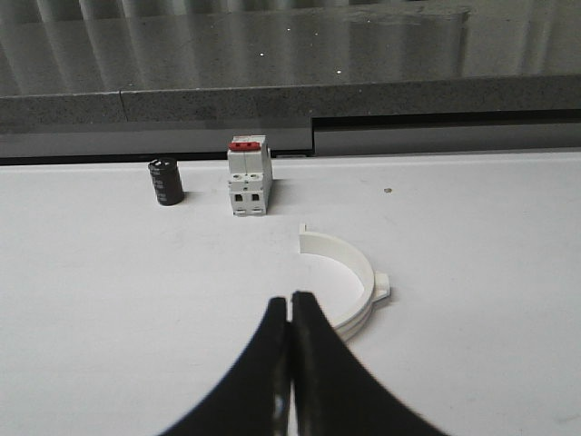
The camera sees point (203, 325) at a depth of 339 mm.
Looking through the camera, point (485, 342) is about 307 mm away.
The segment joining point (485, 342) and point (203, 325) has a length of 200 mm.
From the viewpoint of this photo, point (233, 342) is 322 mm away.
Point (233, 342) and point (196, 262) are 104 mm apart.
